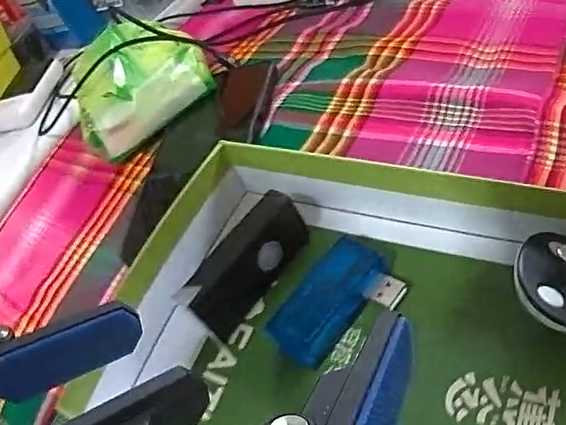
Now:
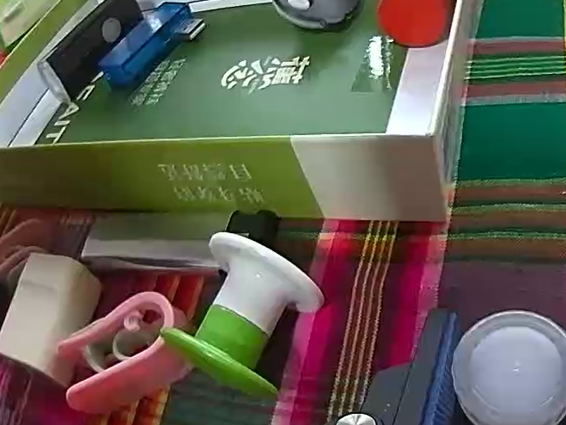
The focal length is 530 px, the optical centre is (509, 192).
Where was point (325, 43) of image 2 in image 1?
out of view
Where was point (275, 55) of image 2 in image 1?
[513, 374]
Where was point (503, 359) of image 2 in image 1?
out of view
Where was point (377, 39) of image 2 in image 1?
out of view
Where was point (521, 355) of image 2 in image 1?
out of view
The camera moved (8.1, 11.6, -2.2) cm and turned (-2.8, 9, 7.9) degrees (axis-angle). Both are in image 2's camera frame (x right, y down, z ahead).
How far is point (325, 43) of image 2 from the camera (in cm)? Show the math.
Same point in image 1: out of view, so can't triangulate
Estimated depth ≈ 20.9 cm
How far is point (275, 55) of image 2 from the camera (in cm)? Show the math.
Same point in image 1: (513, 374)
Lens distortion: too large to triangulate
Estimated depth ≈ 20.5 cm
